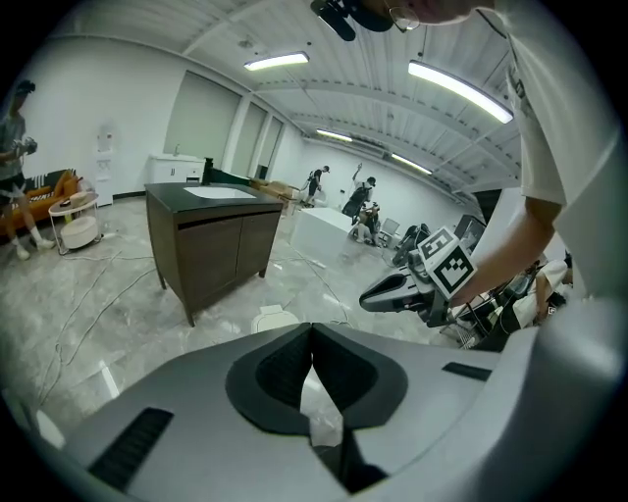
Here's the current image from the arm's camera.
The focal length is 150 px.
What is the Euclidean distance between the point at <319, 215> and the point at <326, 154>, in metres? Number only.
3.93
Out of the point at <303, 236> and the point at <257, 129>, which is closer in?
point at <303, 236>
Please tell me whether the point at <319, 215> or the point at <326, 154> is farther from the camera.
point at <326, 154>
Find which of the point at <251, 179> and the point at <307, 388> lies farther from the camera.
point at <251, 179>
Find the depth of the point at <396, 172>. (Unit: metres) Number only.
4.00
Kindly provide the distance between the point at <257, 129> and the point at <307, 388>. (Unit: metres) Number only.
5.21
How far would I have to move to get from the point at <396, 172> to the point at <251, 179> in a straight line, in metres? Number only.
4.35
